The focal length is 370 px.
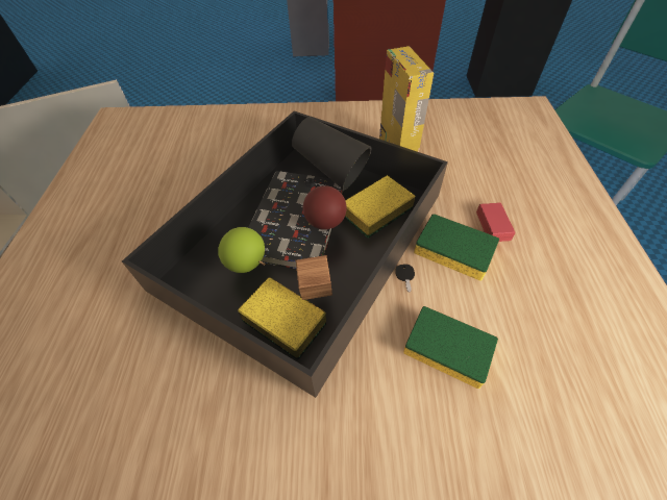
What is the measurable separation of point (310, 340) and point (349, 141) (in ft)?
1.038

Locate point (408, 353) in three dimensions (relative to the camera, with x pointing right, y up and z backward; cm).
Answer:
(9.5, -13.2, -47.7)

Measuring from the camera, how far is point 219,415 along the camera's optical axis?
0.445 m

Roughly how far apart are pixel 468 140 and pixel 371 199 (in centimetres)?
28.7

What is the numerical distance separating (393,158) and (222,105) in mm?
444

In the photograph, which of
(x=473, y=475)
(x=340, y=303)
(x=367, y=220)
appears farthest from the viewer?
(x=367, y=220)

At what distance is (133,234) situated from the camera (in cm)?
62.2

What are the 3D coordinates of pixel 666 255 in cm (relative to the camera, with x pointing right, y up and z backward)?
(151.3, -2.6, -170.2)

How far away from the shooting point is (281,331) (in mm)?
470

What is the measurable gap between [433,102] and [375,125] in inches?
6.15

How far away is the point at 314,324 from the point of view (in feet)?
1.559

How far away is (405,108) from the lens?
58.1 cm

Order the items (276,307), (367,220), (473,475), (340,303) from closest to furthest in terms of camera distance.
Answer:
1. (473,475)
2. (276,307)
3. (340,303)
4. (367,220)

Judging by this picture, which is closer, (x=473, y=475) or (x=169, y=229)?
(x=473, y=475)

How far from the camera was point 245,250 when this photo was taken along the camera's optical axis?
1.649ft

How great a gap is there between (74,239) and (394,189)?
53.6 centimetres

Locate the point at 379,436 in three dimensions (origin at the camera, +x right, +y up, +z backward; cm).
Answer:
(5.3, -21.3, -42.6)

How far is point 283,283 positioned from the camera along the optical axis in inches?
21.73

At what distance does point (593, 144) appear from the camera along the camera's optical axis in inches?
59.13

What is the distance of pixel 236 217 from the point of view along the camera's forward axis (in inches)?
25.03

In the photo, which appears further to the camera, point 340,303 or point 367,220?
point 367,220

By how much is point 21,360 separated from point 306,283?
39.3 centimetres

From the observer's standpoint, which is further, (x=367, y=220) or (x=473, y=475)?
(x=367, y=220)
